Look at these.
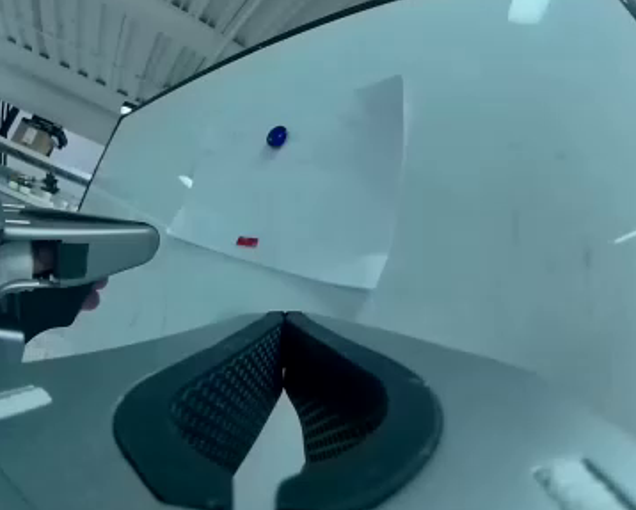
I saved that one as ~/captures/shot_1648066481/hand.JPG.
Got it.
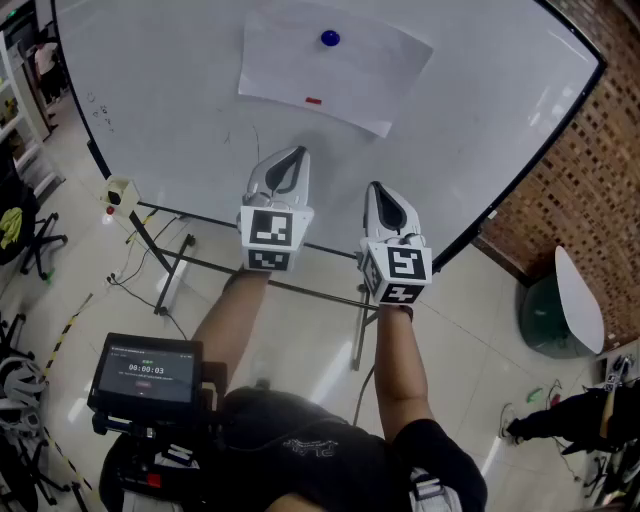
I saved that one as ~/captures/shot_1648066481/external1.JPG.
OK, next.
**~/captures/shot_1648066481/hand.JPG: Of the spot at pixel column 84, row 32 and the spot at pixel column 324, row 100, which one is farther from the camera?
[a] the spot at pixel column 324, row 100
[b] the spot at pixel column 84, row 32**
[b] the spot at pixel column 84, row 32

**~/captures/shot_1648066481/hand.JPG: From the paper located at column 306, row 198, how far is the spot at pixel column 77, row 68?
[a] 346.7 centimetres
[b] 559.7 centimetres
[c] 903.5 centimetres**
[a] 346.7 centimetres

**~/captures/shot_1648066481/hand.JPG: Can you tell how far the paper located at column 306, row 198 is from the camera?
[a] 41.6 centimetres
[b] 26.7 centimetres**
[b] 26.7 centimetres

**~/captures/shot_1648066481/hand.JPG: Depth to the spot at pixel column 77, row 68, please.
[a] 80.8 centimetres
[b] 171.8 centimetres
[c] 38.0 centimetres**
[b] 171.8 centimetres

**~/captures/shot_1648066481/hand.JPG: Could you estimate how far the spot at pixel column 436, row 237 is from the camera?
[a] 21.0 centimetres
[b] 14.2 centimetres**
[a] 21.0 centimetres

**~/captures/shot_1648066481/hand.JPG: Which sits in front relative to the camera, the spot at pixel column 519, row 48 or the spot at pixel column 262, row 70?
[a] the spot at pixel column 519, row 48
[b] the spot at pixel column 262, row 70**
[a] the spot at pixel column 519, row 48

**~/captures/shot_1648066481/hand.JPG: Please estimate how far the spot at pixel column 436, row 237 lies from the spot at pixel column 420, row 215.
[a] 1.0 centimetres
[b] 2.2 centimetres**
[b] 2.2 centimetres

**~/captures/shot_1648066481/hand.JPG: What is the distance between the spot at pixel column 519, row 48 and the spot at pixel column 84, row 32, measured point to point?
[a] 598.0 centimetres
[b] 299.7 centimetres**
[b] 299.7 centimetres

